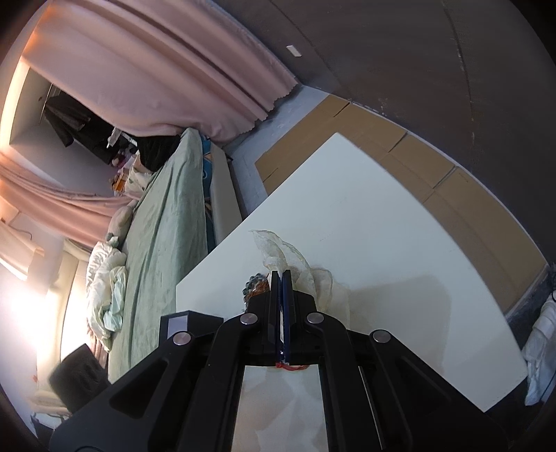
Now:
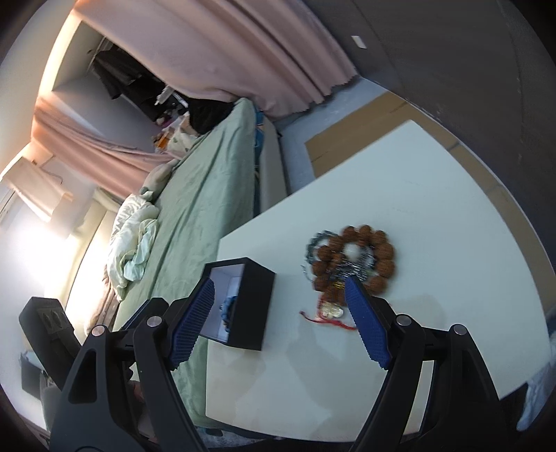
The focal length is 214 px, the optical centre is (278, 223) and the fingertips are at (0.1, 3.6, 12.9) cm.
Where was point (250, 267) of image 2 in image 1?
[192, 318]
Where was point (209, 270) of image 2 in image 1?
[166, 321]
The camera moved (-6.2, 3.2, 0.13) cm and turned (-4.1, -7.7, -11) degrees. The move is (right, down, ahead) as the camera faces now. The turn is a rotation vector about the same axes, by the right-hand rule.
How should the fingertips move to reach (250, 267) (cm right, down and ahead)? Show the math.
In image 1: (192, 318)
Lens distortion: too large to triangulate
Depth by eye ≈ 27.1 cm
Right of the camera ≈ -3.7 cm
Down from the camera ≈ 5.7 cm
Offset = (right, down, depth) − fingertips = (-3.7, 5.7, 27.1) − (0.1, 3.6, 12.9) = (-3.8, 2.1, 14.2) cm
Is that point where the fingertips would close? no
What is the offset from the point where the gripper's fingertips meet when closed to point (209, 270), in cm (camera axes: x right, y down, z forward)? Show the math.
In image 1: (166, 321)
Lens distortion: too large to triangulate
Depth by eye ≈ 32.8 cm
Right of the camera ≈ -11.3 cm
Down from the camera ≈ 7.6 cm
Offset = (right, down, depth) − fingertips = (-11.3, 7.6, 32.8) − (0.1, 3.6, 12.9) = (-11.4, 4.0, 19.9) cm
Is that point where the fingertips would close? no
